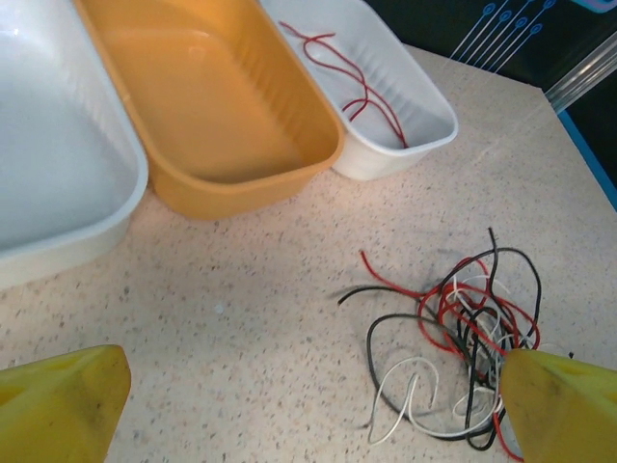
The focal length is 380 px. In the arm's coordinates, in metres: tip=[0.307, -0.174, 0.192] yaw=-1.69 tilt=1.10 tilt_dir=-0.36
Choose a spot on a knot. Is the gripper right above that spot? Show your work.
Knot: pixel (453, 328)
Going straight down, the gripper lands at: (193, 429)
Error right in the image ≈ 0.221 m
Error up in the image ≈ 0.094 m
Image right, in the arm's axes = (cos(yaw), sin(yaw)) = (cos(-1.69), sin(-1.69)) = (-0.119, -0.993)
Image up, in the arm's axes = (-sin(yaw), cos(yaw)) = (0.993, -0.119)
Move = error right · image right + error up · image up = 0.221 · (-0.119, -0.993) + 0.094 · (0.993, -0.119) = (0.067, -0.231) m
New position = tip + move = (0.307, -0.174) + (0.067, -0.231) = (0.374, -0.405) m
Distance to move = √(0.067² + (-0.231)²) = 0.241 m
Lined up (within 0.02 m)? 0.241 ≥ 0.02, so no
